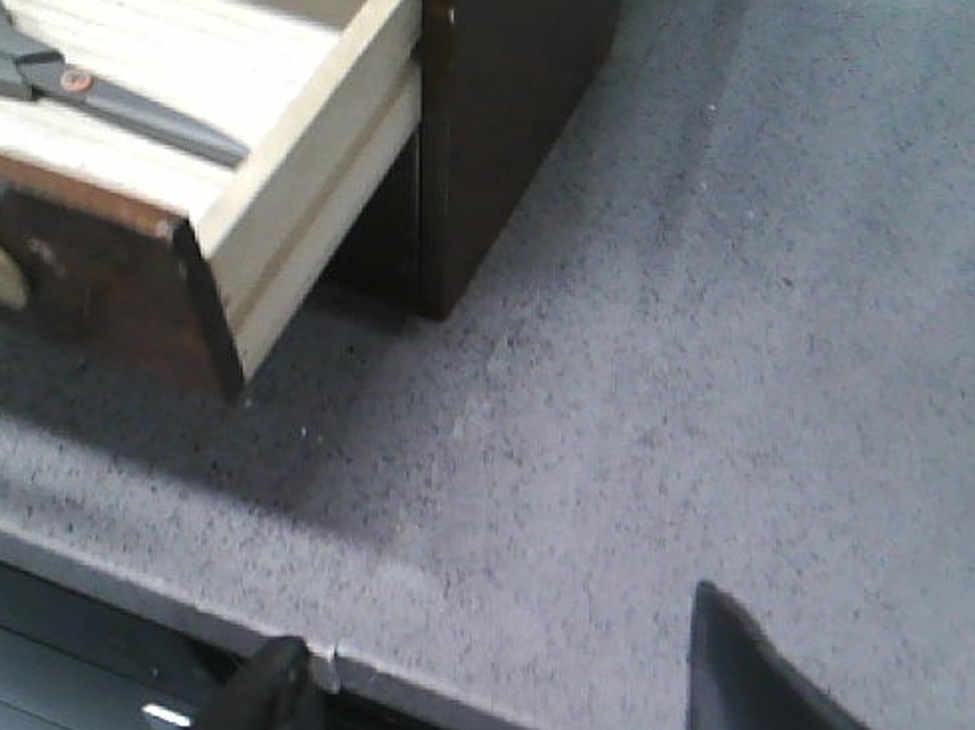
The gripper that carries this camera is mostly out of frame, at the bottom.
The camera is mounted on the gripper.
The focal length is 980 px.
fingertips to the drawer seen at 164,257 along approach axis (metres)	0.152
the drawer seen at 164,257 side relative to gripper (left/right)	left
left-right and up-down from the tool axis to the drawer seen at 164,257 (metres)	left by 0.088, then up by 0.025
